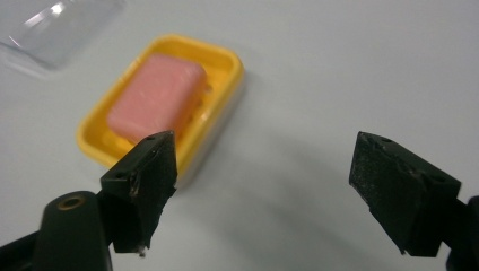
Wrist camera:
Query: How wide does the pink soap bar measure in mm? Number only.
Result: 58
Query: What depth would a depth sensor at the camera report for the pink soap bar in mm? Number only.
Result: 187
